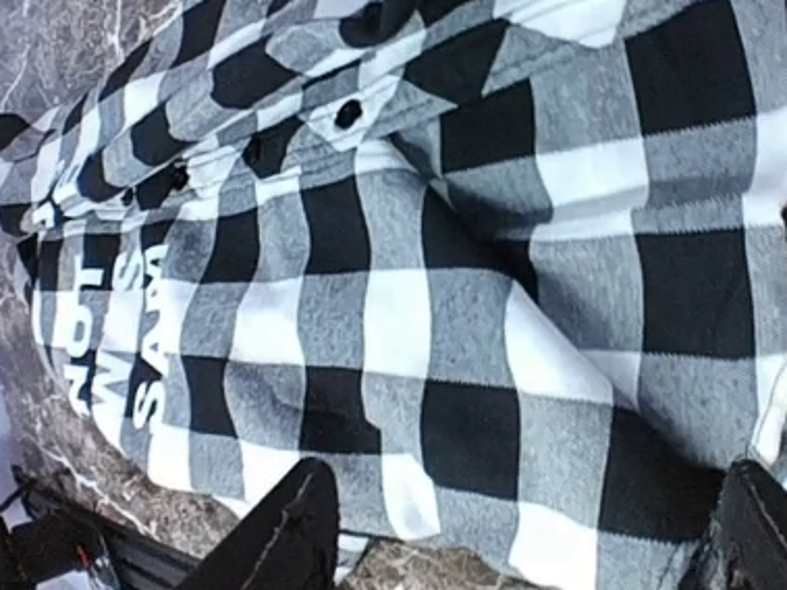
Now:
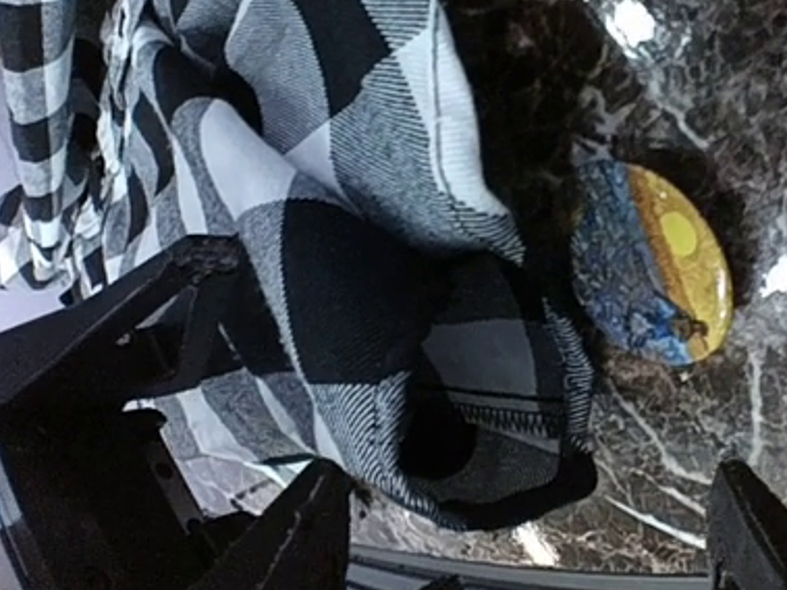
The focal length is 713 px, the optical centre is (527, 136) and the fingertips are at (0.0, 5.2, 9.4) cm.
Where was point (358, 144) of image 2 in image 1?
[674, 385]
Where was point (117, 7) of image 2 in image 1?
[344, 94]
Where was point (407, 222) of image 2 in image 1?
[697, 446]
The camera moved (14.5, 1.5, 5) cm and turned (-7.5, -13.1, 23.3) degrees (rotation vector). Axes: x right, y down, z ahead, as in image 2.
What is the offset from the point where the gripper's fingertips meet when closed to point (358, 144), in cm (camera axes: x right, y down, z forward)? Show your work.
Match in image 1: (674, 385)
Lens distortion: significant, but it mostly cancels in the depth
Without the rotation = (674, 385) rotated by (7.5, 13.1, -23.3) degrees = (920, 188)
Shift in x = 920 - 358 = 562 px
Pixels from centre = 920 - 527 = 393 px
Depth = (focal length × move right - pixels from centre × move ahead) / shift = (713 × 14.5 - 393 × 5) / 562 = (10338.5 - 1965) / 562 = 8373.5 / 562 = 14.9 cm
Right of the camera = (x - centre x) × depth / focal length = (358 - 527) × 14.9 / 713 = -3.5 cm
Down from the camera = (y - centre y) × depth / focal length = (144 - 136) × 14.9 / 713 = 0.2 cm
Offset = (right, down, depth) - fingertips = (-3.5, 0.2, 14.9) - (0.0, 5.2, 9.4) = (-3.5, -5.0, 5.5) cm
Between the fingers? no
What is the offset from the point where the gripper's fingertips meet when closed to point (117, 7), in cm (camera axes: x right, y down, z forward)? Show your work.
Match in image 1: (344, 94)
Lens distortion: too large to triangulate
Estimated depth ≈ 25.2 cm
Right of the camera ≈ -16.5 cm
Down from the camera ≈ -5.2 cm
Offset = (right, down, depth) - fingertips = (-16.5, -5.2, 25.2) - (0.0, 5.2, 9.4) = (-16.5, -10.4, 15.8) cm
Between the fingers? no
